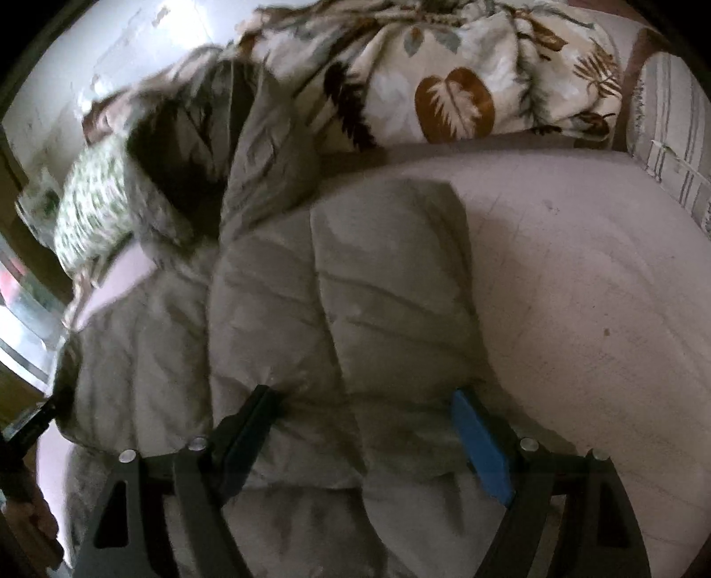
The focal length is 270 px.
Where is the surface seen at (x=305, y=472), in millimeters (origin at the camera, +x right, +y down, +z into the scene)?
(-24, 71, 105)

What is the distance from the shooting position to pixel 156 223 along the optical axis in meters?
0.261

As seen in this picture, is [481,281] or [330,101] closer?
[481,281]

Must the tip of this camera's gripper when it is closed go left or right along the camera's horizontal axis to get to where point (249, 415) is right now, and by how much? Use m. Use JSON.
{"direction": "left", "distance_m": 0.042}

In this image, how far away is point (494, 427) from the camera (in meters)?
0.079

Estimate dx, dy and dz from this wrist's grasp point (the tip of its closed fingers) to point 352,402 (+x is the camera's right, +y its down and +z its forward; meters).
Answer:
(-0.005, 0.002, -0.015)

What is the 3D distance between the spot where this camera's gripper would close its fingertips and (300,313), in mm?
47

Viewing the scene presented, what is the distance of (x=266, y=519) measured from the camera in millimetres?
114

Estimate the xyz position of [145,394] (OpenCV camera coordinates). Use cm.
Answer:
(-13.6, 5.2, 12.8)

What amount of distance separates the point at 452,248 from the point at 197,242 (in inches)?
11.07

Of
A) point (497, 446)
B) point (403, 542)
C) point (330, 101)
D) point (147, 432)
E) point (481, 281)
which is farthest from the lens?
point (330, 101)

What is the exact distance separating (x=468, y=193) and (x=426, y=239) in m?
0.184

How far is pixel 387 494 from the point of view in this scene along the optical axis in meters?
0.111

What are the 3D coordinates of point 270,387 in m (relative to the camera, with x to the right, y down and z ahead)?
(-0.041, 0.034, 0.116)

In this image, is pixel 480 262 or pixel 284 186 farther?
pixel 284 186

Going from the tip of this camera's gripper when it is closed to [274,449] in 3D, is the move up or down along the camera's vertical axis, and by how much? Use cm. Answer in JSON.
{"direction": "down", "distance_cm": 2.5}

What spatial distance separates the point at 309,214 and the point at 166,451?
0.175 meters

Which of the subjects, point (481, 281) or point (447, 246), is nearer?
point (447, 246)

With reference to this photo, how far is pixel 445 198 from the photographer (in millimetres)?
162

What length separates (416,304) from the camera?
0.415ft

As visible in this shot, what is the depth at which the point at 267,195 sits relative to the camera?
0.248 meters

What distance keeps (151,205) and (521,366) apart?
419 mm

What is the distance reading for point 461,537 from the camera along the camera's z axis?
0.286ft

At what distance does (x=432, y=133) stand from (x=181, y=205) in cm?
36.0

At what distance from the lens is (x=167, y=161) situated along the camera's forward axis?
0.264 m

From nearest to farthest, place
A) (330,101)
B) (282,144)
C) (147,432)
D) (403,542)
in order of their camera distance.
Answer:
(403,542) → (147,432) → (282,144) → (330,101)

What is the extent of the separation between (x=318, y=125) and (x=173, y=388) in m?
0.358
